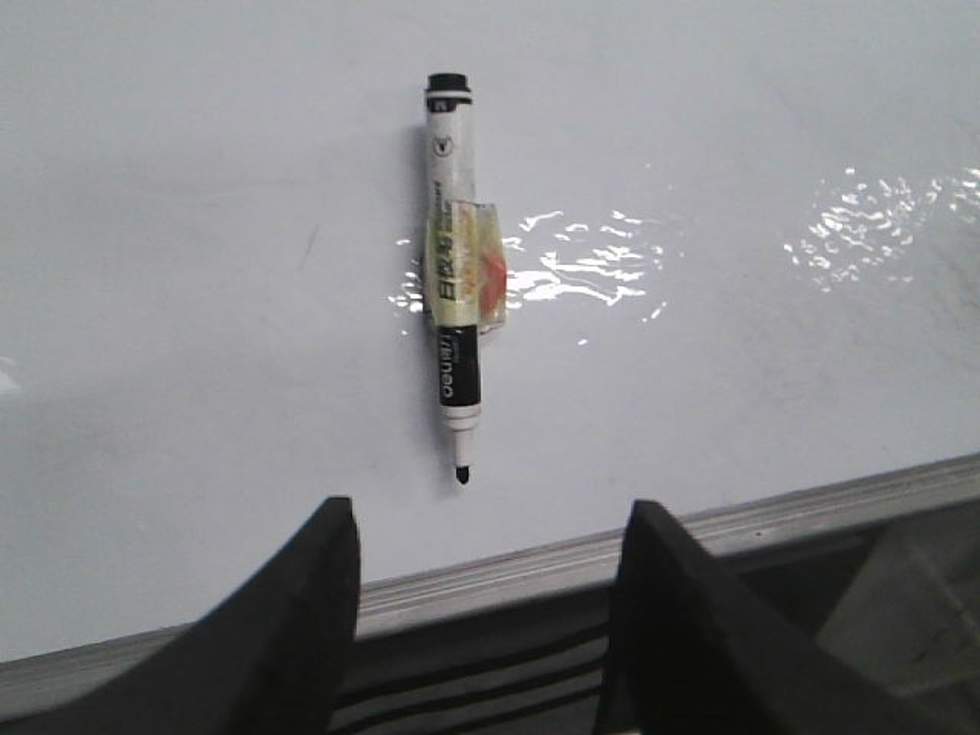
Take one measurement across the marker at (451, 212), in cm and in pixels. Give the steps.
True size ~ 12.9 cm
Opposite edges: (450, 74), (455, 466)
Size in the image = sqrt((455 - 450)**2 + (466 - 74)**2) = 392 px
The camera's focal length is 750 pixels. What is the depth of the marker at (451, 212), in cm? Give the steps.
Distance = focal length * true size / size in the image = 750 * 12.9 / 392 = 24.7 cm
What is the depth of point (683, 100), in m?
0.278
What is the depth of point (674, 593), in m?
0.088
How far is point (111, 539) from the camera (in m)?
0.263
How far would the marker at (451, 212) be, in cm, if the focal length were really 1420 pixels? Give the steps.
Distance = focal length * true size / size in the image = 1420 * 12.9 / 392 = 46.7 cm
